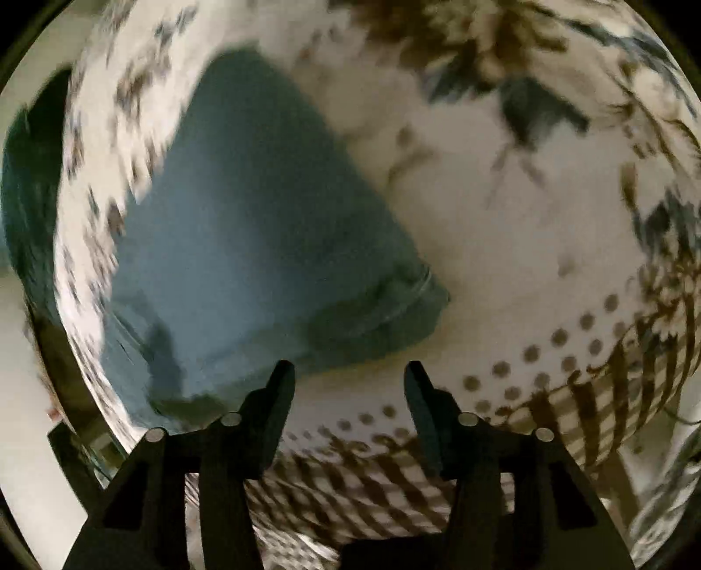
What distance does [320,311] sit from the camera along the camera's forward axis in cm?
17.7

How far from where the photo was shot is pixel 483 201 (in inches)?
5.26

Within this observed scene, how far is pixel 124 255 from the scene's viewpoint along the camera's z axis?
10.25 inches

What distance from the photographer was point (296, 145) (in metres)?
0.151

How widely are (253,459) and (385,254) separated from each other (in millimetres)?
124

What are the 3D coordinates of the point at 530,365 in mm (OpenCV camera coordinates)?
(118, 45, 139)

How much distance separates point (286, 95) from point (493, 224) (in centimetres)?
15.9

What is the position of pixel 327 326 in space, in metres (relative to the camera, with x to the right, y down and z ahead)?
(-0.013, 0.020, 0.178)

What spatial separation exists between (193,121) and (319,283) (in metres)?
0.191

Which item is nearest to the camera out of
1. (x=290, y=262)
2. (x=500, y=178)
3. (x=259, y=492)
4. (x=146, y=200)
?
(x=500, y=178)

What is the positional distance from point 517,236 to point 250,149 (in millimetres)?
184

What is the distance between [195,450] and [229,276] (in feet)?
0.494

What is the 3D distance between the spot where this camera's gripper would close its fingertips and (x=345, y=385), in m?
0.067

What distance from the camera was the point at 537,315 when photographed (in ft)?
0.440

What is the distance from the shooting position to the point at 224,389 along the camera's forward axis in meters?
0.239

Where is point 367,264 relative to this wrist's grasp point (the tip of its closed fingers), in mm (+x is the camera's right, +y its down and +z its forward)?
(11, -55, 29)

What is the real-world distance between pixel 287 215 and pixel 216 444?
0.139 m

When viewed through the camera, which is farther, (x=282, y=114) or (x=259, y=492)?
(x=259, y=492)

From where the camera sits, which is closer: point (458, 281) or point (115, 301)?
point (458, 281)

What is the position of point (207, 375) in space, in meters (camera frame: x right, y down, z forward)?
(-0.145, 0.082, 0.245)

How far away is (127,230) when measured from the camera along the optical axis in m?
0.249

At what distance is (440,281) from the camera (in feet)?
0.497

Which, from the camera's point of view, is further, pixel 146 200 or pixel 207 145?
pixel 146 200

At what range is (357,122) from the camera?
0.462 ft

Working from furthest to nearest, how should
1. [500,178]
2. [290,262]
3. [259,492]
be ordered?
[259,492] > [290,262] > [500,178]

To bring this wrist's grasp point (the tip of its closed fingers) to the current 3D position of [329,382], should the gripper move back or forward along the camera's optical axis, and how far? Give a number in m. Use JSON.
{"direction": "forward", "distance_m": 0.064}

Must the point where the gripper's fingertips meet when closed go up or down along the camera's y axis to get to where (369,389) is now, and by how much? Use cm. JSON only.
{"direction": "down", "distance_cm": 3.0}
